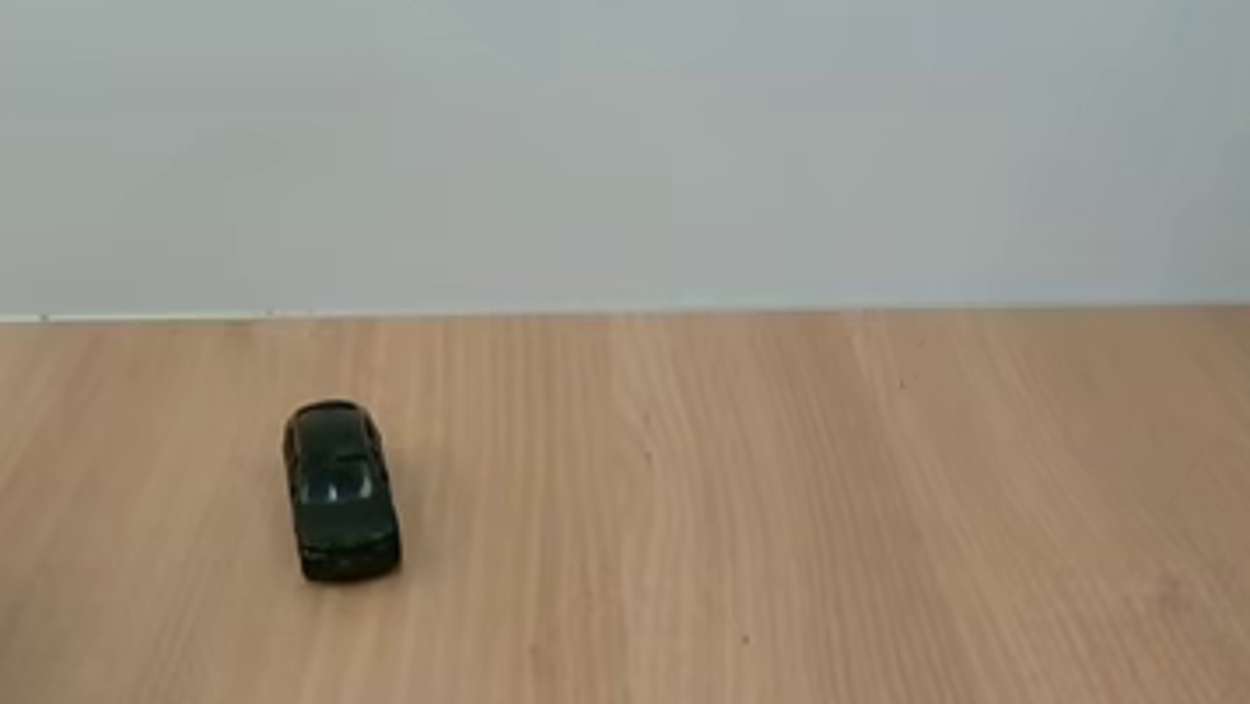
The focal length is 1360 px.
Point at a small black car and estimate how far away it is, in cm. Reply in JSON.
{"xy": [337, 471], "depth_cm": 36.7}
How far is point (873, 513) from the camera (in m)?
0.382
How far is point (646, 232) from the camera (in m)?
0.469
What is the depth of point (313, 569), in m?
0.354
